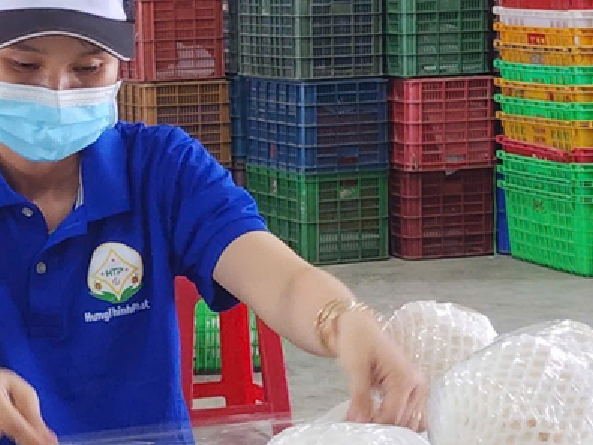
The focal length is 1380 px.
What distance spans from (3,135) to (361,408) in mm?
744

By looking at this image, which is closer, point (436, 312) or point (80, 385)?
point (436, 312)

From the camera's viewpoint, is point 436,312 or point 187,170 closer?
point 436,312

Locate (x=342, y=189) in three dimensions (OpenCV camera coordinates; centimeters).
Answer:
(25, -18, 743)

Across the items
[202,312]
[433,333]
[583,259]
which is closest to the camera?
[433,333]

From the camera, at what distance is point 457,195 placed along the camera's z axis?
7.58m

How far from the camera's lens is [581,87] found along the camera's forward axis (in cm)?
667

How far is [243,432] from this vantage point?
1.43 m

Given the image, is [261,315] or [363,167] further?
[363,167]

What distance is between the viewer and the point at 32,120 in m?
1.81

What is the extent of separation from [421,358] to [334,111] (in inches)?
237

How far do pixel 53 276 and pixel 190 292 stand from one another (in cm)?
149

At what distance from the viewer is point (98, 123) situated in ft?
6.20

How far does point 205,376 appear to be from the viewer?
5601mm

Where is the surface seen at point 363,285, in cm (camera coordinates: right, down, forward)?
(33, 31, 690)

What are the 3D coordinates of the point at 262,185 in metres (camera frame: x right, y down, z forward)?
(-0.19, -0.21, 7.74)

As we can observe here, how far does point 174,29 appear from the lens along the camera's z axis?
7.53 m

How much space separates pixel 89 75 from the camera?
1.85 metres

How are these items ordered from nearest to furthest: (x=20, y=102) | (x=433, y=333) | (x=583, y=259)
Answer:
1. (x=433, y=333)
2. (x=20, y=102)
3. (x=583, y=259)

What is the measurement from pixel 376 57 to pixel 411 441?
6.41 metres

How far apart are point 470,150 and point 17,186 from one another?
567 centimetres

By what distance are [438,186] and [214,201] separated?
5.64 meters

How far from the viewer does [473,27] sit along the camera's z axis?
7.40 meters
